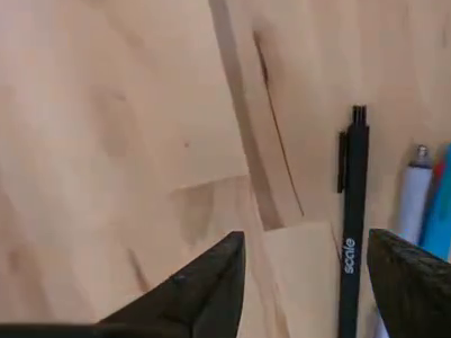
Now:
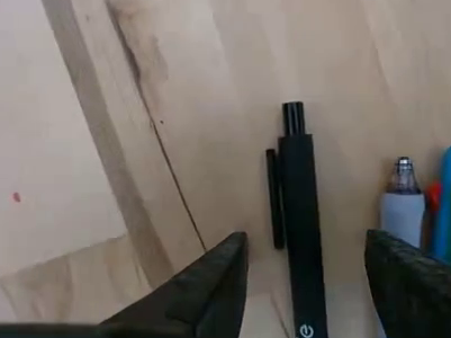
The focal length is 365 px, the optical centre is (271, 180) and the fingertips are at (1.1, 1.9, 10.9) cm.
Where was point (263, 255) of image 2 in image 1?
[328, 194]
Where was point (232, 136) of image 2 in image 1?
[319, 116]
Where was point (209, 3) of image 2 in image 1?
[314, 39]
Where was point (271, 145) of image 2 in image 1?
[343, 129]
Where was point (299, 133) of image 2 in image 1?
[361, 125]
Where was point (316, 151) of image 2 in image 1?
[370, 136]
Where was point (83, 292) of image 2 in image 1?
[219, 206]
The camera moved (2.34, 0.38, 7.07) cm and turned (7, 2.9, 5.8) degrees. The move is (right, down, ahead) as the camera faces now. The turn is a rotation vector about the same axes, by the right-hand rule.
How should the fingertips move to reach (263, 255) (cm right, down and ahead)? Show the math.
Same point in image 1: (328, 194)
Lens distortion: small
With the camera's turn undone = (328, 194) rotated by (-7, -2.9, -5.8) degrees = (313, 234)
Shift in x = 313 - 263 = 50 px
Pixels from centre = 313 - 271 = 42 px
Depth = (focal length × move right - pixels from centre × move ahead) / shift = (365 × 2.34 - 42 × 7.07) / 50 = (854.1 - 296.94) / 50 = 557.16 / 50 = 11.1 cm
Right of the camera = (x - centre x) × depth / focal length = (263 - 271) × 11.1 / 365 = -0.2 cm
Down from the camera = (y - centre y) × depth / focal length = (255 - 180) × 11.1 / 365 = 2.3 cm
Offset = (right, down, depth) - fingertips = (-0.2, 2.3, 11.1) - (1.1, 1.9, 10.9) = (-1.3, 0.4, 0.2) cm
Between the fingers? yes
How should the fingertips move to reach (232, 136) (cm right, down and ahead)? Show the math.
Same point in image 1: (319, 116)
Lens distortion: small
With the camera's turn undone = (319, 116) rotated by (-7, -2.9, -5.8) degrees = (295, 158)
Shift in x = 295 - 232 = 63 px
Pixels from centre = 295 - 271 = 24 px
Depth = (focal length × move right - pixels from centre × move ahead) / shift = (365 × 2.34 - 24 × 7.07) / 63 = (854.1 - 169.68) / 63 = 684.42 / 63 = 10.9 cm
Right of the camera = (x - centre x) × depth / focal length = (232 - 271) × 10.9 / 365 = -1.2 cm
Down from the camera = (y - centre y) × depth / focal length = (136 - 180) × 10.9 / 365 = -1.3 cm
Offset = (right, down, depth) - fingertips = (-1.2, -1.3, 10.9) - (1.1, 1.9, 10.9) = (-2.3, -3.2, 0.0) cm
Between the fingers? no
